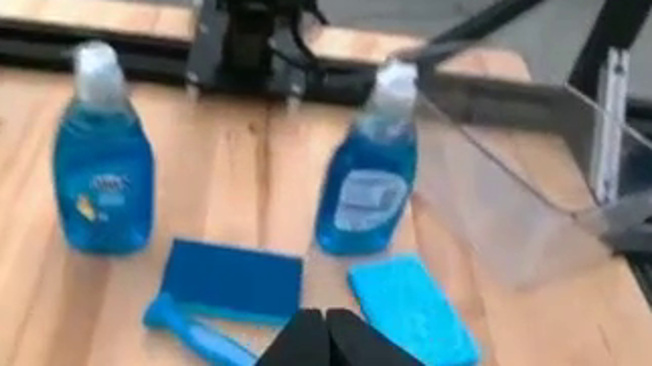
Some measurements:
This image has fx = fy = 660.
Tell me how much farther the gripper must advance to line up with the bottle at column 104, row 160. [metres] 0.348 metres
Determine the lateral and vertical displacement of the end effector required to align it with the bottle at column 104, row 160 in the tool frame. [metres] 0.125 metres left, 0.055 metres down
